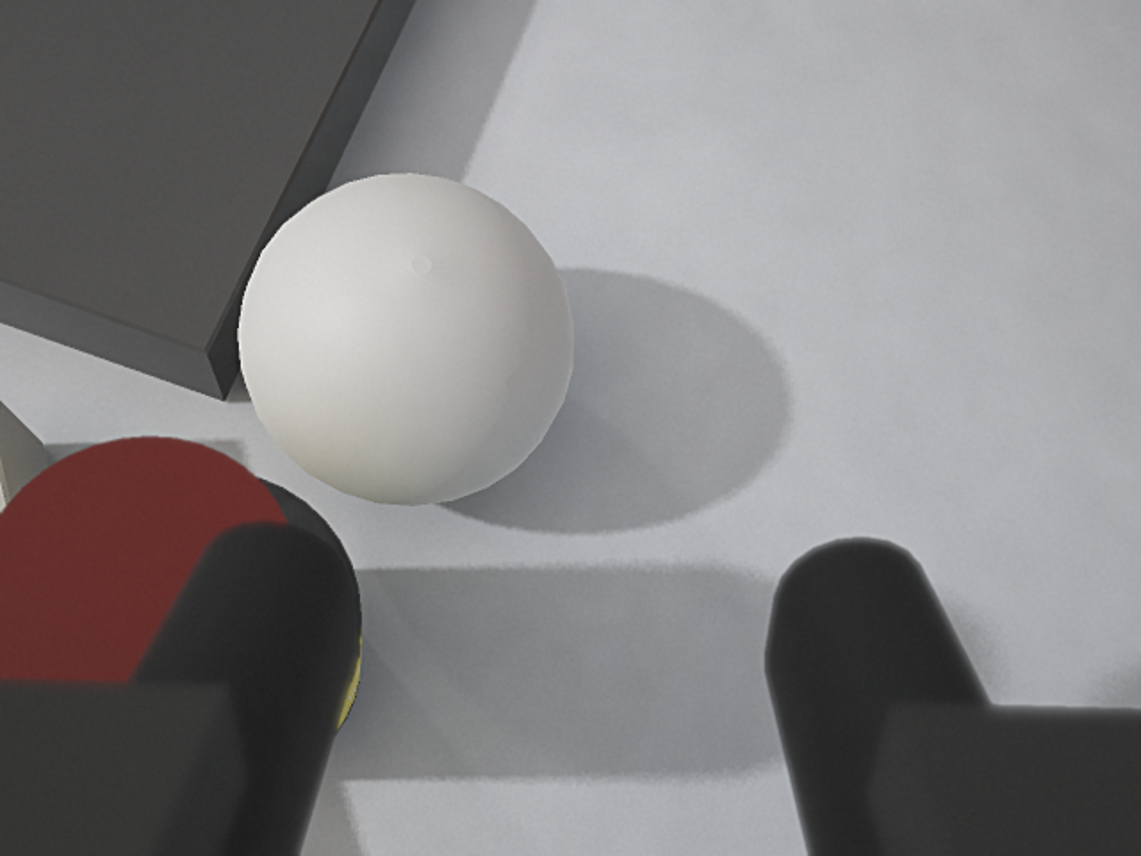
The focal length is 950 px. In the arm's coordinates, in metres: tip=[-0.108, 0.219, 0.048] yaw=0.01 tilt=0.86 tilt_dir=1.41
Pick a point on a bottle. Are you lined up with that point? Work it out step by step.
Bottle: at (125, 551)
Where the gripper would land if lowered vertically: (432, 702)
Offset right in the picture ≈ -0.040 m
Offset up in the picture ≈ 0.007 m
Picture right, in the arm's axes = (cos(yaw), sin(yaw)) = (cos(0.01), sin(0.01)) = (1.000, 0.010)
Picture up, in the arm's axes = (-sin(yaw), cos(yaw)) = (-0.010, 1.000)
Move = offset right × picture right + offset up × picture up = -0.040 × (1.000, 0.010) + 0.007 × (-0.010, 1.000) = (-0.040, 0.007) m
New position = tip + move = (-0.108, 0.219) + (-0.040, 0.007) = (-0.148, 0.226) m
Length of the move = √((-0.040)² + 0.007²) = 0.041 m
Lined up (within 0.02 m)? 0.041 ≥ 0.02, so no
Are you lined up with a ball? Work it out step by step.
Ball: at (405, 339)
Where the gripper would land if lowered vertically: (432, 702)
Offset right in the picture ≈ -0.013 m
Offset up in the picture ≈ 0.057 m
Picture right, in the arm's axes = (cos(yaw), sin(yaw)) = (cos(0.01), sin(0.01)) = (1.000, 0.010)
Picture up, in the arm's axes = (-sin(yaw), cos(yaw)) = (-0.010, 1.000)
Move = offset right × picture right + offset up × picture up = -0.013 × (1.000, 0.010) + 0.057 × (-0.010, 1.000) = (-0.014, 0.057) m
New position = tip + move = (-0.108, 0.219) + (-0.014, 0.057) = (-0.122, 0.276) m
Length of the move = √((-0.014)² + 0.057²) = 0.059 m
Lined up (within 0.02 m)? 0.059 ≥ 0.02, so no
